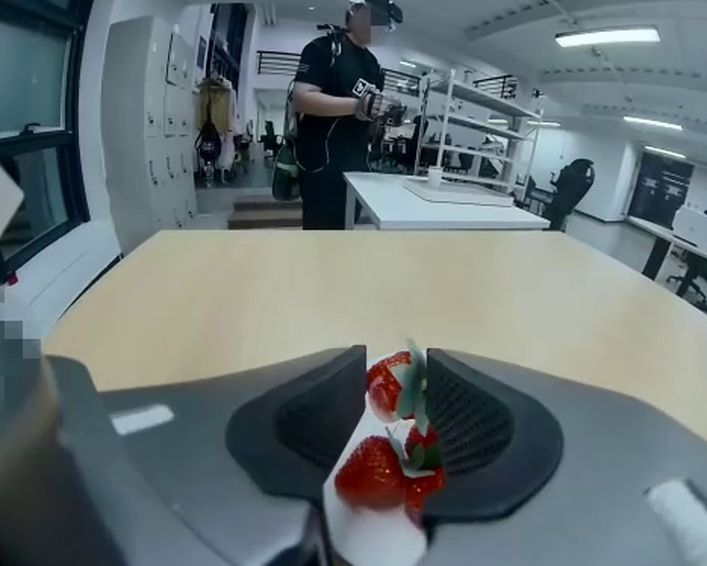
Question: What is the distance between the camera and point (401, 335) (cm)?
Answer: 21.6

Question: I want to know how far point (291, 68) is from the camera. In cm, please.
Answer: 503.1

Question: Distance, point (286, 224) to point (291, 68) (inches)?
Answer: 248.4

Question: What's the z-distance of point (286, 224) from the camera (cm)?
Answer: 245.3

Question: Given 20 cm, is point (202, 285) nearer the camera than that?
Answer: no

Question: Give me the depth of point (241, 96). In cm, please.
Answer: 490.2

